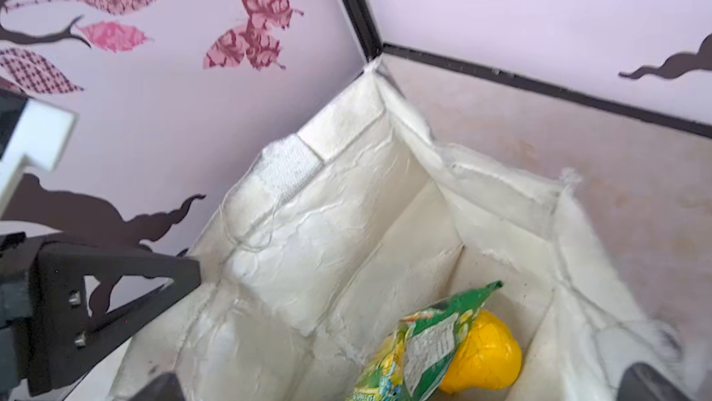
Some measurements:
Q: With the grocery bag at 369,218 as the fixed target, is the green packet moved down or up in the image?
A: up
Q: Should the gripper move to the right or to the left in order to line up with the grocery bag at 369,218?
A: left
